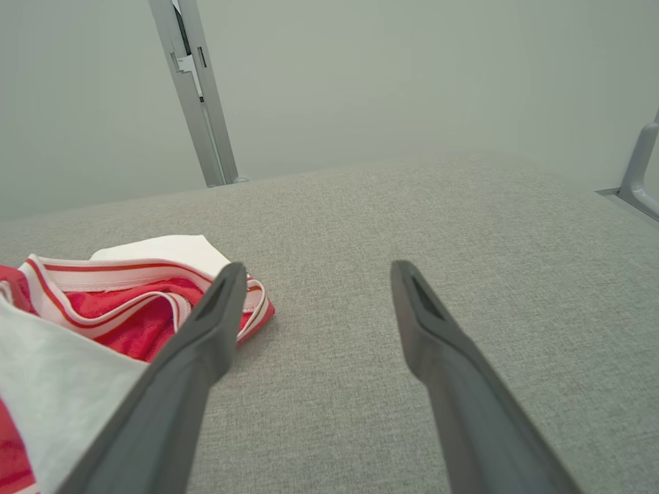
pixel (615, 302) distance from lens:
244 mm
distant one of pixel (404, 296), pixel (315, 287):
pixel (315, 287)
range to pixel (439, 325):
82 mm
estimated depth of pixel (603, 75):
771 mm
